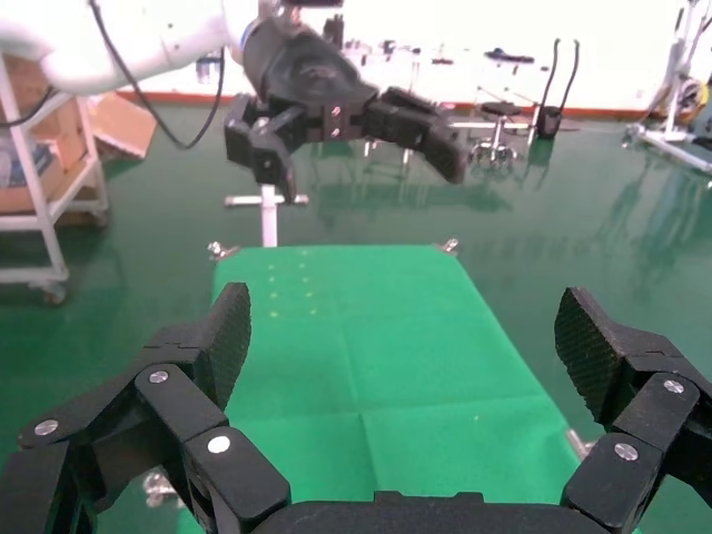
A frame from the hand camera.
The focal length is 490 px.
The depth of the bare cloth at (368,335) is 0.92 meters.
Straight-line distance, pixel (352,264) to the bare cloth at (368,335): 0.25 meters.
In camera coordinates, pixel (112,289) has a depth of 1.79 meters.
